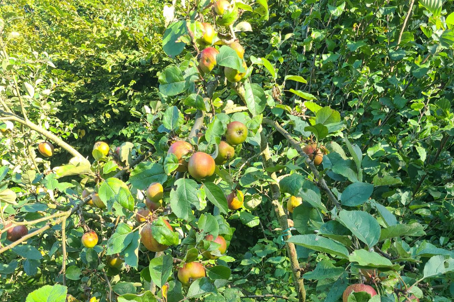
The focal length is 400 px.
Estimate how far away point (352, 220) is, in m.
0.72
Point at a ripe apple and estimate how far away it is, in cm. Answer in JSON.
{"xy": [151, 239], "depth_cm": 87.6}
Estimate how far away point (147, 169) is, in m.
0.91
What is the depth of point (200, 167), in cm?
85.6
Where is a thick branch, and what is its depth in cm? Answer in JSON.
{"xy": [307, 159], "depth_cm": 104.4}
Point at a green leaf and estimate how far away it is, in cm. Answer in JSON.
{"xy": [320, 244], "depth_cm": 66.6}
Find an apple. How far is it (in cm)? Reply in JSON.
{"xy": [180, 153], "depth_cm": 88.5}
